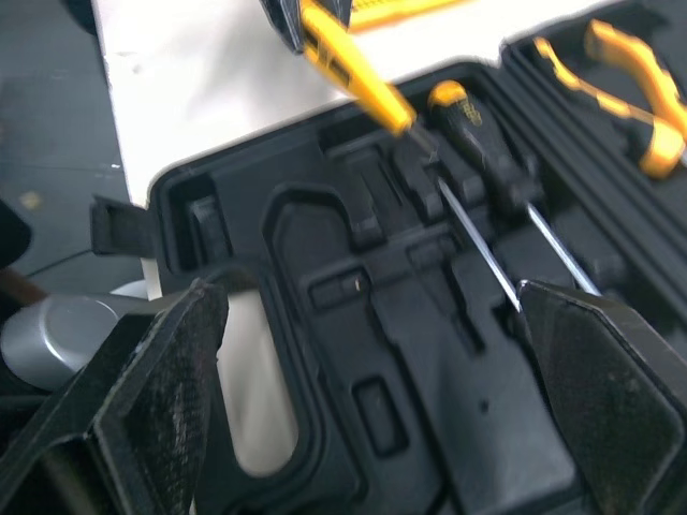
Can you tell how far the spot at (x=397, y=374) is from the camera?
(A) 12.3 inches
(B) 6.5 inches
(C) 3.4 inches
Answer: (B) 6.5 inches
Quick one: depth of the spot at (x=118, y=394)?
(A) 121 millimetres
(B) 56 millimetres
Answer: (B) 56 millimetres
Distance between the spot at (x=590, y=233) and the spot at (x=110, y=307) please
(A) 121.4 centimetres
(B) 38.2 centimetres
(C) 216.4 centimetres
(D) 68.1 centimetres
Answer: (B) 38.2 centimetres
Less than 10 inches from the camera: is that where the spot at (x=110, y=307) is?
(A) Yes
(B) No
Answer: (B) No
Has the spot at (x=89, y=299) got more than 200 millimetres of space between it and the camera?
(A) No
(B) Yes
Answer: (B) Yes
